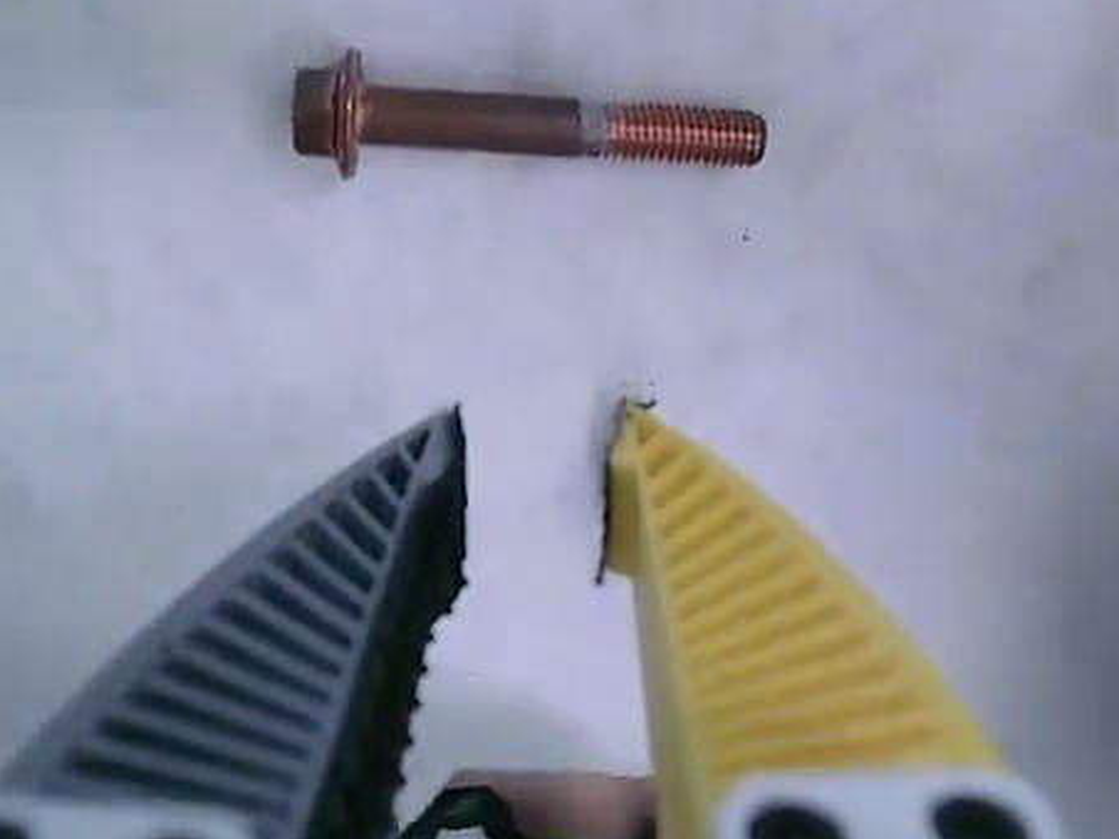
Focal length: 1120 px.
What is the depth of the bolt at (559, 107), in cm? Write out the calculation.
True span ≈ 6.4 cm
Edges: (290, 115), (708, 104)
Span in pixels = √((708 − 290)² + (115 − 104)²) = 418 px
Depth = focal length × true span ÷ span in pixels = 1120 × 6.4 ÷ 418 = 17.1 cm
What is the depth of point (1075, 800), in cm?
25.2
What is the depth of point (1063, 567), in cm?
22.0
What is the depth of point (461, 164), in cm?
18.0
